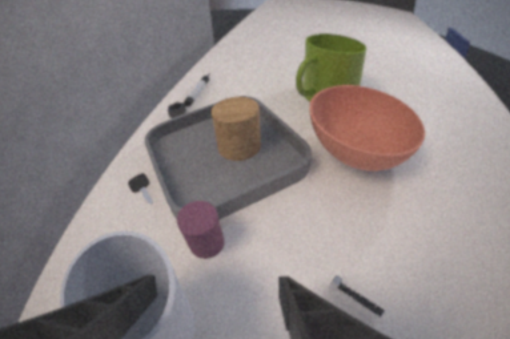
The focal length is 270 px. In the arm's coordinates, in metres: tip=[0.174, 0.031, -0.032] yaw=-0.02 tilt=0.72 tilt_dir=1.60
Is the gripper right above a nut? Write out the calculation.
Nut: at (176, 112)
Going straight down, the gripper lands at: (230, 314)
Gap right in the image ≈ -0.089 m
Gap up in the image ≈ 0.276 m
Image right, in the arm's axes = (cos(yaw), sin(yaw)) = (cos(-0.02), sin(-0.02)) = (1.000, -0.020)
Image up, in the arm's axes = (-sin(yaw), cos(yaw)) = (0.020, 1.000)
Move = gap right × image right + gap up × image up = -0.089 × (1.000, -0.020) + 0.276 × (0.020, 1.000) = (-0.083, 0.278) m
Goal = tip + move = (0.174, 0.031) + (-0.083, 0.278) = (0.091, 0.309) m
Length of the move = √((-0.083)² + 0.278²) = 0.290 m
Lined up (within 0.02 m)? 0.290 ≥ 0.02, so no
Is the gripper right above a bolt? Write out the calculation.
Bolt: at (356, 297)
Going straight down, the gripper lands at: (230, 314)
Gap right in the image ≈ 0.102 m
Gap up in the image ≈ 0.005 m
Image right, in the arm's axes = (cos(yaw), sin(yaw)) = (cos(-0.02), sin(-0.02)) = (1.000, -0.020)
Image up, in the arm's axes = (-sin(yaw), cos(yaw)) = (0.020, 1.000)
Move = gap right × image right + gap up × image up = 0.102 × (1.000, -0.020) + 0.005 × (0.020, 1.000) = (0.102, 0.003) m
Goal = tip + move = (0.174, 0.031) + (0.102, 0.003) = (0.276, 0.034) m
Length of the move = √(0.102² + 0.003²) = 0.102 m
Lined up (within 0.02 m)? 0.102 ≥ 0.02, so no
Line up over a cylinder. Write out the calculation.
Cylinder: at (201, 229)
Going straight down, the gripper lands at: (230, 314)
Gap right in the image ≈ -0.018 m
Gap up in the image ≈ 0.057 m
Image right, in the arm's axes = (cos(yaw), sin(yaw)) = (cos(-0.02), sin(-0.02)) = (1.000, -0.020)
Image up, in the arm's axes = (-sin(yaw), cos(yaw)) = (0.020, 1.000)
Move = gap right × image right + gap up × image up = -0.018 × (1.000, -0.020) + 0.057 × (0.020, 1.000) = (-0.017, 0.057) m
Goal = tip + move = (0.174, 0.031) + (-0.017, 0.057) = (0.157, 0.088) m
Length of the move = √((-0.017)² + 0.057²) = 0.059 m
Lined up before the move (within 0.02 m)? 0.059 ≥ 0.02, so no
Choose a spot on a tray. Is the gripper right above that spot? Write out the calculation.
Tray: at (217, 174)
Going straight down, the gripper lands at: (230, 314)
Gap right in the image ≈ -0.018 m
Gap up in the image ≈ 0.153 m
Image right, in the arm's axes = (cos(yaw), sin(yaw)) = (cos(-0.02), sin(-0.02)) = (1.000, -0.020)
Image up, in the arm's axes = (-sin(yaw), cos(yaw)) = (0.020, 1.000)
Move = gap right × image right + gap up × image up = -0.018 × (1.000, -0.020) + 0.153 × (0.020, 1.000) = (-0.015, 0.153) m
Goal = tip + move = (0.174, 0.031) + (-0.015, 0.153) = (0.159, 0.184) m
Length of the move = √((-0.015)² + 0.153²) = 0.154 m
Lined up (within 0.02 m)? 0.154 ≥ 0.02, so no
